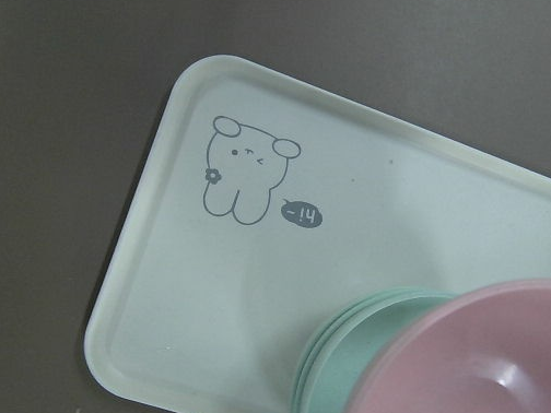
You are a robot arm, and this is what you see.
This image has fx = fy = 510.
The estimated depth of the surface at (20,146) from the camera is 31.7 cm.
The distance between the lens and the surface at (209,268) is 32.7 cm.
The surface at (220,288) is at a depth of 32.7 cm.
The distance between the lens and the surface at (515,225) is 35.6 cm.
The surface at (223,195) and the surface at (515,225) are 20.7 cm apart.
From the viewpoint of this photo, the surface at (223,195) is 33.1 cm away.
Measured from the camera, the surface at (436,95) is 35.4 cm away.
